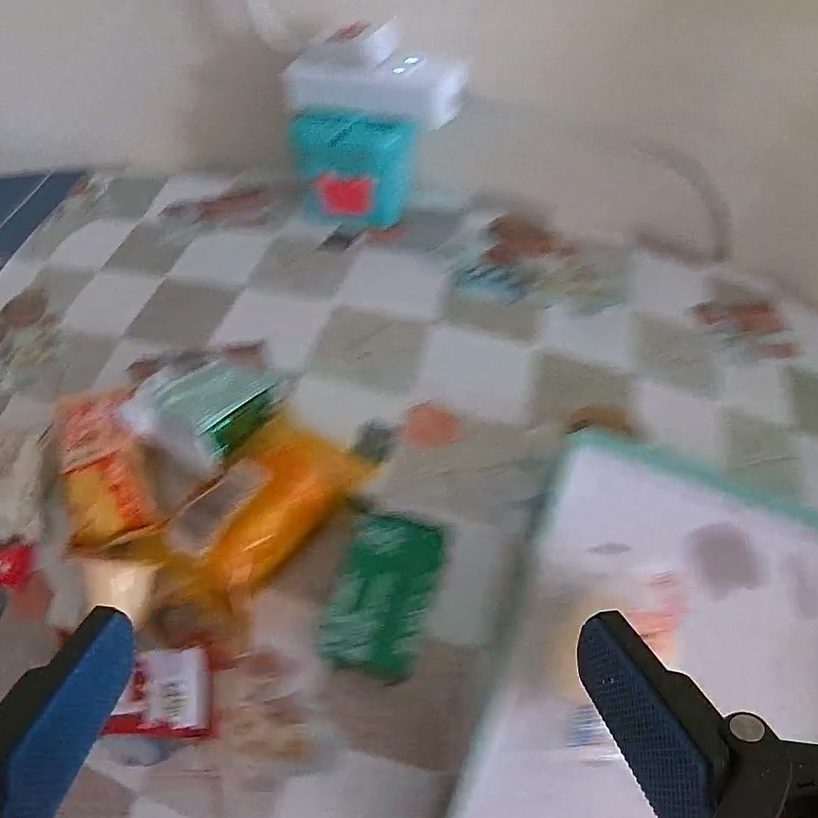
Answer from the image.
> For a narrow frame that holds only half the photo, left or right, which half should go in so the part of the small red-white box @ column 168, row 690 is included?
left
> A hand reaching in from which edge of the photo is more likely to knock the white tray @ column 691, row 624, left or right?
right
